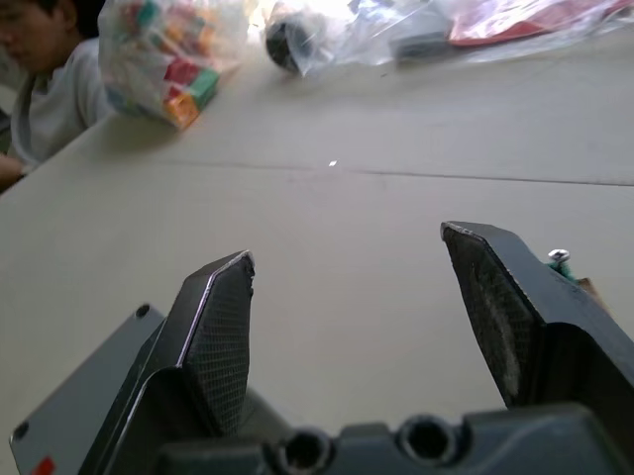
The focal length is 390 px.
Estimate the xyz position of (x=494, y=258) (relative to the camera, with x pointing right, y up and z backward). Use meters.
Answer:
(0.033, -0.004, -0.071)

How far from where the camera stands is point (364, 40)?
34.3 centimetres

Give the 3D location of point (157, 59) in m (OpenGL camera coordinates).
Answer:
(-0.187, 0.205, -0.448)

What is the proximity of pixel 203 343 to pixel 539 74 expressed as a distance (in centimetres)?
29.3

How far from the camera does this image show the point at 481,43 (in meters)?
0.291

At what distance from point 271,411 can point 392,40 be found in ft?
1.022

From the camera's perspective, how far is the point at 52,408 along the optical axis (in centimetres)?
15.7

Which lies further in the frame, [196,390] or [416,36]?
[416,36]

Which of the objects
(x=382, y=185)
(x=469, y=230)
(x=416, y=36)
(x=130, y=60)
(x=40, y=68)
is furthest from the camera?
(x=40, y=68)

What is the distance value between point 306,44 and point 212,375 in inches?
14.79

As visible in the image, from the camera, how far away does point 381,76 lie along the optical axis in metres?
0.336

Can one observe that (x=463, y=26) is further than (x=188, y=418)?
Yes

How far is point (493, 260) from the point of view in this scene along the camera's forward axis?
2.78 inches

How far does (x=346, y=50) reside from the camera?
360 millimetres

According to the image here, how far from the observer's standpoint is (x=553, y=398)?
61mm

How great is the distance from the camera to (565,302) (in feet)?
0.198

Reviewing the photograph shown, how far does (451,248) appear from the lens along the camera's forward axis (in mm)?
97

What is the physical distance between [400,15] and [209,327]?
0.345 meters

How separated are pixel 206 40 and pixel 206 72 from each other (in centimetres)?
3.9

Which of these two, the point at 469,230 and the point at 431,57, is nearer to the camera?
the point at 469,230

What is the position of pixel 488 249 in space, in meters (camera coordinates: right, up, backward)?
(0.033, -0.003, -0.074)

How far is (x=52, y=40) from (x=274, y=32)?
2.169 feet

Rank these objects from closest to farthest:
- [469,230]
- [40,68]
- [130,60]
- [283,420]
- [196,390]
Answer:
[196,390] → [469,230] → [283,420] → [130,60] → [40,68]
